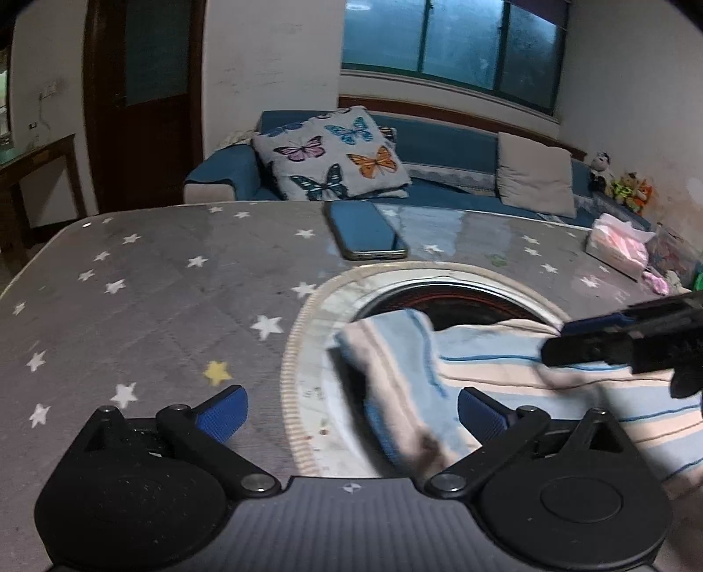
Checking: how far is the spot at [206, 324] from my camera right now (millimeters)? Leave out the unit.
260
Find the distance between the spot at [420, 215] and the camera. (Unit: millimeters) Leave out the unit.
485
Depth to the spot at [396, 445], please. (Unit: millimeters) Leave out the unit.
166
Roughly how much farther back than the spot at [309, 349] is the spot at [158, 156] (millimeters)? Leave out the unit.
1437
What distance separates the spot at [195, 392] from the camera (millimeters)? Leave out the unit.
205
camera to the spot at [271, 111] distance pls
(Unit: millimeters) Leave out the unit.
1503
